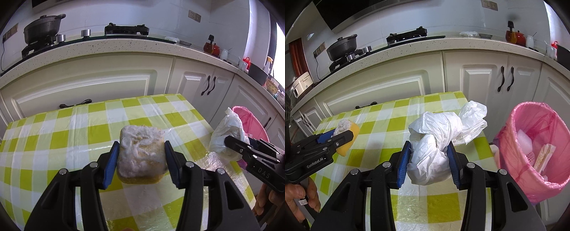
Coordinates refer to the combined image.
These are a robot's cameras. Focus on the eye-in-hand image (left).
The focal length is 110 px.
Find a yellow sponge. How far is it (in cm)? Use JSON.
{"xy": [141, 158], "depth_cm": 10.0}
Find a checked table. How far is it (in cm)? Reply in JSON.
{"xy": [62, 131], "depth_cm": 24.2}
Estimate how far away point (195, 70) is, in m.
0.431
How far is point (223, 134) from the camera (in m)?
0.146
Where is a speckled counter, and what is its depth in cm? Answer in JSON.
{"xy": [107, 46], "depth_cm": 23.8}
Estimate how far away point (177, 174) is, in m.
0.070
